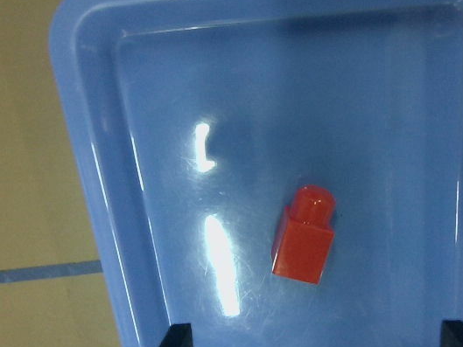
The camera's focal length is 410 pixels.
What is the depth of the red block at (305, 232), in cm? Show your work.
Real span: about 6.1 cm
Endpoints: (291, 278), (320, 187)
Apparent span = sqrt((320 - 291)^2 + (278 - 187)^2) = 96 px
Depth = focal length * real span / apparent span = 410 * 6.1 / 96 = 26.1 cm
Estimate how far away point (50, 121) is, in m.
0.251
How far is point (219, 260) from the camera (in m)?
0.284
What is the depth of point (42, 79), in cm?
24.3
